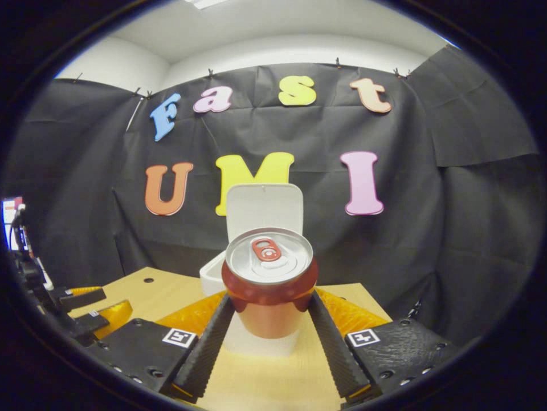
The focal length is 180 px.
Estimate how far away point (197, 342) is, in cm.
6.1
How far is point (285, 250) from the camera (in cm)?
11.0
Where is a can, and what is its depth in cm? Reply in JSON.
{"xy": [269, 274], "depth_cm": 9.5}
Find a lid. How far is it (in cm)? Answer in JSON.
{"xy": [264, 206], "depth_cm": 44.8}
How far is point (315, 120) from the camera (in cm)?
72.9
